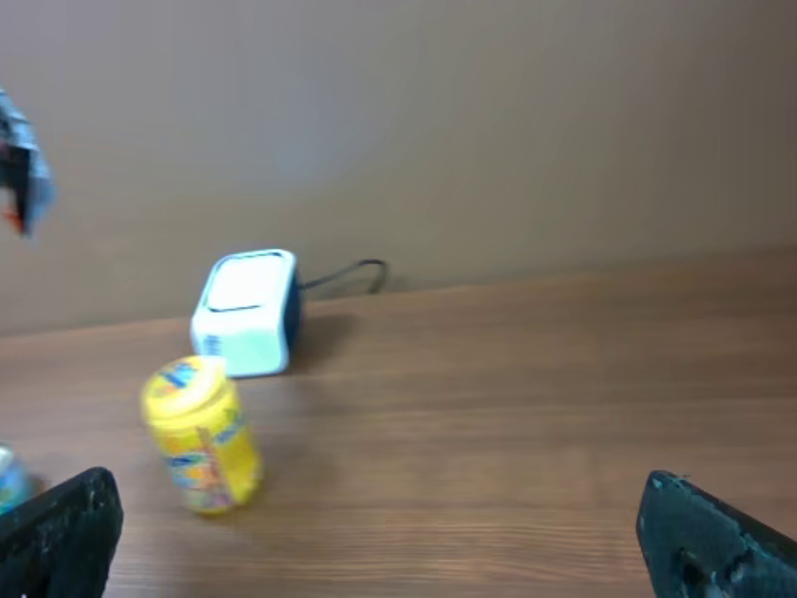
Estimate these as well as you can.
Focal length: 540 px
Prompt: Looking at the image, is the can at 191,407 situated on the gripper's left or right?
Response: Left, judging by the image.

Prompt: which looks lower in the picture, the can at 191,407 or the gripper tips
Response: The gripper tips are lower in the picture.

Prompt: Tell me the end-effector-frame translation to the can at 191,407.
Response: You'd move 0.116 m to the left, 0.126 m down and 0.198 m forward.

